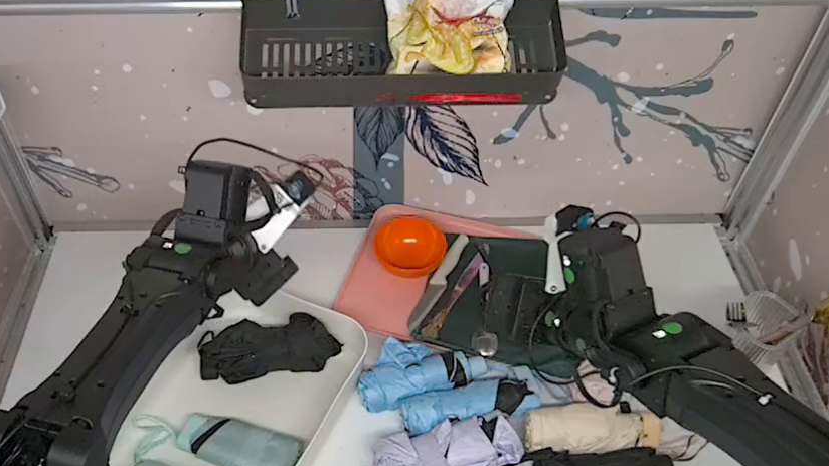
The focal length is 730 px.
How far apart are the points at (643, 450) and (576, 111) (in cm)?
52.7
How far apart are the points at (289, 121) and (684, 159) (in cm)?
65.6
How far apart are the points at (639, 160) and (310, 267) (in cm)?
57.5
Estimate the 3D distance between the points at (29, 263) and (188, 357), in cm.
40.8
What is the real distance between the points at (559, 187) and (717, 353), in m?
0.698
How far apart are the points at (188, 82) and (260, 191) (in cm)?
44.8
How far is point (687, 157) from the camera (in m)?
1.214
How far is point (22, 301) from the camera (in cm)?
120.5
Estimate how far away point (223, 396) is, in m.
1.025
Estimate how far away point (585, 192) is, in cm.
123.4
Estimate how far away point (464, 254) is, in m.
1.170
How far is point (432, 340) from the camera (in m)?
1.055
